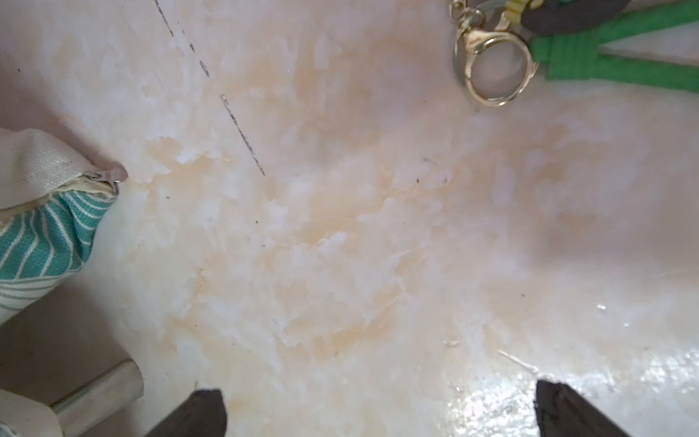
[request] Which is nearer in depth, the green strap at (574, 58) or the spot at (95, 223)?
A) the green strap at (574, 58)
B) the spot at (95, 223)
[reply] A) the green strap at (574, 58)
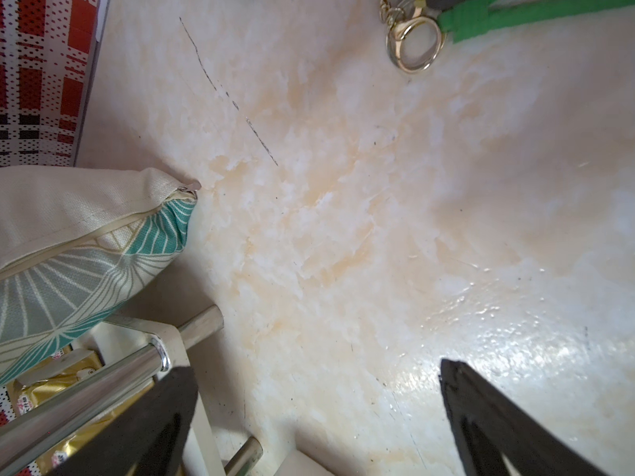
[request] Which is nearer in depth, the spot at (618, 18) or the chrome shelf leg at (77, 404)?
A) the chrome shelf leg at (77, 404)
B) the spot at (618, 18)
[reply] B) the spot at (618, 18)
